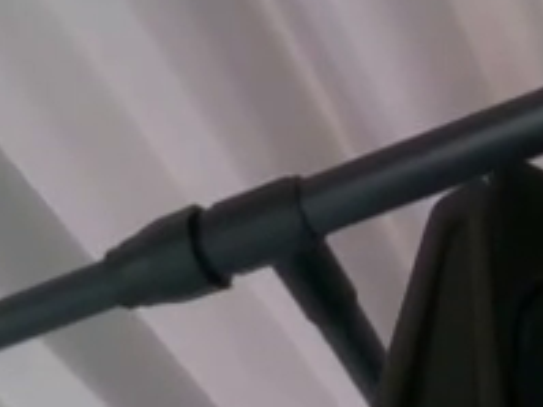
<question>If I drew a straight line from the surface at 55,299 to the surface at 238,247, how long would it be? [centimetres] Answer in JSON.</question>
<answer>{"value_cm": 8.7}</answer>
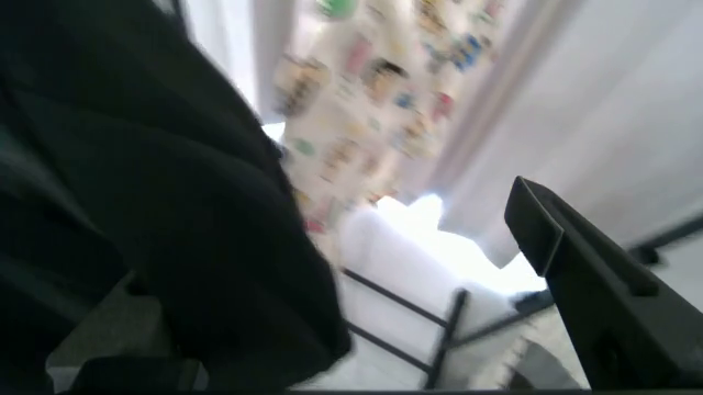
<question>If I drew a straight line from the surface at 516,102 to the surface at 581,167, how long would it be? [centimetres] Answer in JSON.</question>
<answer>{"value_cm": 21.7}</answer>
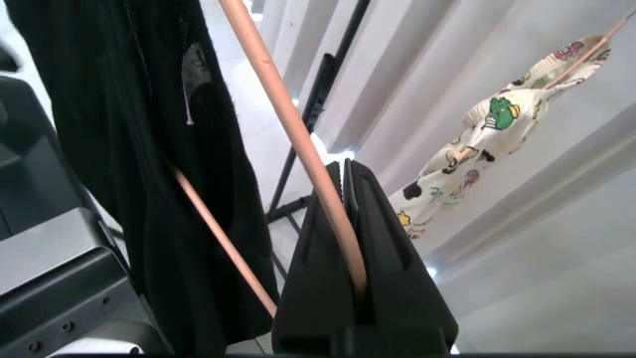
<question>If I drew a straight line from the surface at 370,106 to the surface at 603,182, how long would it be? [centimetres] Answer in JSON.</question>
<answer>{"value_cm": 79.2}</answer>
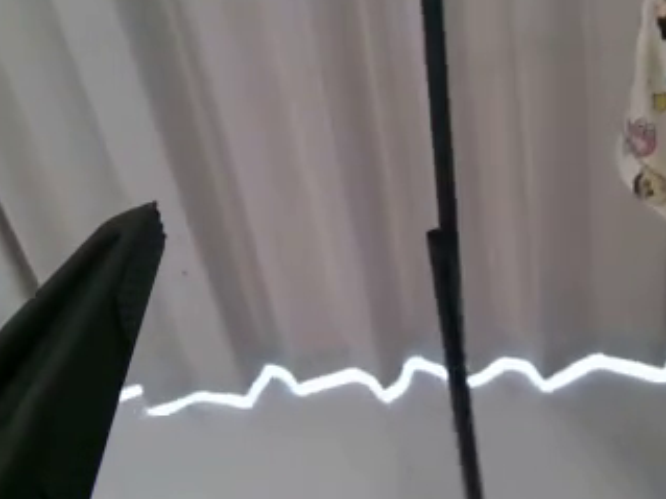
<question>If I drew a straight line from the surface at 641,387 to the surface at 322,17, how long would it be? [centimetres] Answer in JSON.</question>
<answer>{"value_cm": 100.0}</answer>
